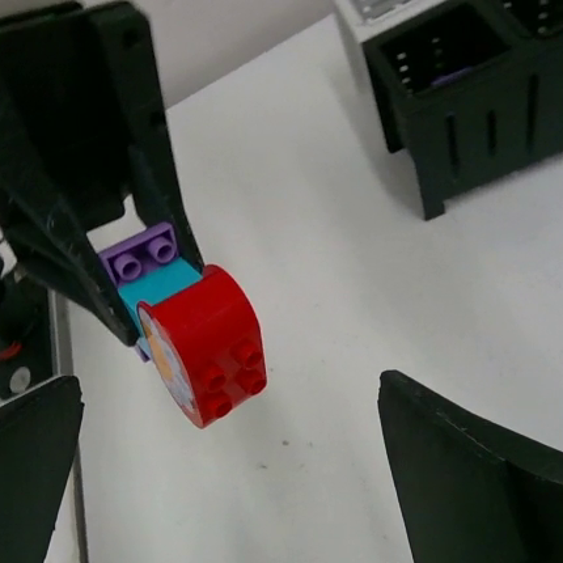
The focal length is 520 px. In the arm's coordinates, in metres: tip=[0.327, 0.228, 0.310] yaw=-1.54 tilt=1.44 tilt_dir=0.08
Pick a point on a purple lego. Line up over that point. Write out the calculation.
Purple lego: pixel (132, 258)
Spot straight below the gripper: (386, 537)
Offset right in the image ≈ -0.049 m
Offset up in the image ≈ 0.069 m
Image right, in the arm's axes = (cos(yaw), sin(yaw)) = (cos(-1.54), sin(-1.54)) = (0.031, -1.000)
Image up, in the arm's axes = (-sin(yaw), cos(yaw)) = (1.000, 0.031)
Move = offset right · image right + offset up · image up = -0.049 · (0.031, -1.000) + 0.069 · (1.000, 0.031) = (0.067, 0.051) m
Goal = tip + move = (0.327, 0.228) + (0.067, 0.051) = (0.394, 0.279) m
Distance to move = √(0.067² + 0.051²) = 0.084 m
Lined up to begin with (within 0.02 m)? 0.084 ≥ 0.02, so no
